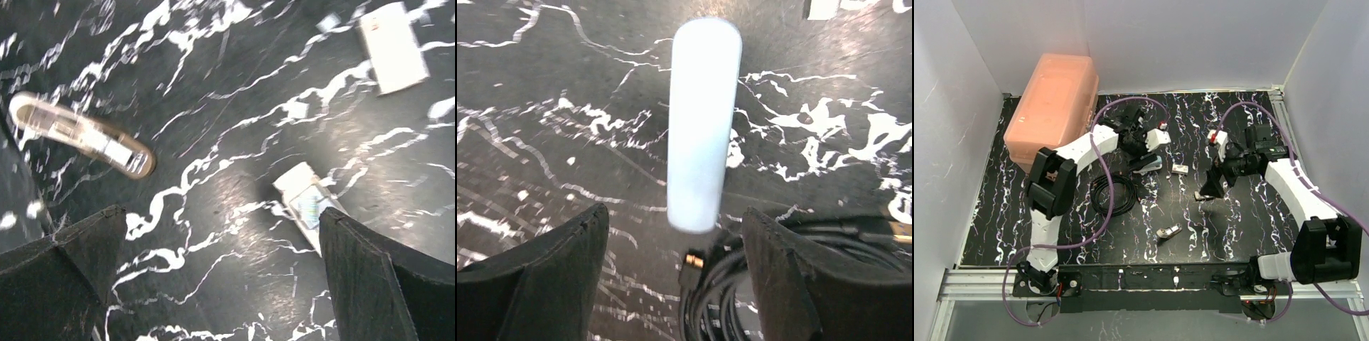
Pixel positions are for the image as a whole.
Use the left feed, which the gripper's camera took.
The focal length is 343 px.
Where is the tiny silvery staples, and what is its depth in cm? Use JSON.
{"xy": [304, 203], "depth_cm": 25.3}
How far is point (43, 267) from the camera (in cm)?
8.6
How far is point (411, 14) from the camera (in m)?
0.244
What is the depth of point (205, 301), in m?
0.283
